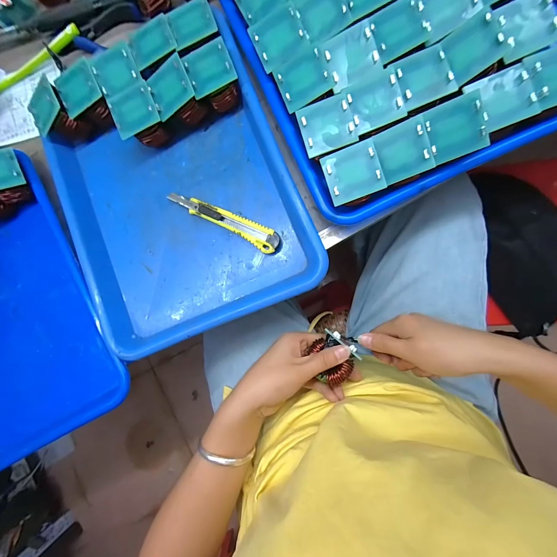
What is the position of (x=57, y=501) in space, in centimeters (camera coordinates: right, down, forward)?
(-93.1, 94.0, 112.9)

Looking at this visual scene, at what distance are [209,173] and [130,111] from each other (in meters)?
0.10

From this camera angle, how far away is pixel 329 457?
0.18 meters

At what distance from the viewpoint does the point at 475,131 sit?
8.71 inches

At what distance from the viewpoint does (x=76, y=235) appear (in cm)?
29.7

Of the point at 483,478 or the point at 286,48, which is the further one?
the point at 286,48

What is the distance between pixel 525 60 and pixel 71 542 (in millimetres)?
1921

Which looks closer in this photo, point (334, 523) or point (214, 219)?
point (334, 523)

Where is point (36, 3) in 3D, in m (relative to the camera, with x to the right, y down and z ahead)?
(-0.319, -0.363, 0.354)

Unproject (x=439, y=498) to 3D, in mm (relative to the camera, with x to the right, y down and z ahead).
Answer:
(90, 123, 150)

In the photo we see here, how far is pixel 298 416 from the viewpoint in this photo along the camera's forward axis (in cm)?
29.3

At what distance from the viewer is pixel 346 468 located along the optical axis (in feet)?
0.56

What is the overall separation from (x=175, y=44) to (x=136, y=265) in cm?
23.6

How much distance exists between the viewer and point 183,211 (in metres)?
0.31

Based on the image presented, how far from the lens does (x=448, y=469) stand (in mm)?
170

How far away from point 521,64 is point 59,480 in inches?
71.12

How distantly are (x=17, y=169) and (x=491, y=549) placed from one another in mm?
508

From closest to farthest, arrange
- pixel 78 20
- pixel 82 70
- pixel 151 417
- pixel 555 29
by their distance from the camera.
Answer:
pixel 555 29 → pixel 82 70 → pixel 78 20 → pixel 151 417

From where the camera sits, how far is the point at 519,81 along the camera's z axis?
0.22 metres

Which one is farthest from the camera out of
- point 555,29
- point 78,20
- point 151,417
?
point 151,417

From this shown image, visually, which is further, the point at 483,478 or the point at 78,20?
the point at 78,20

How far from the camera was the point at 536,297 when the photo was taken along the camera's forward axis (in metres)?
0.42

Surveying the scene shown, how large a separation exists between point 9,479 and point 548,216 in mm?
1852
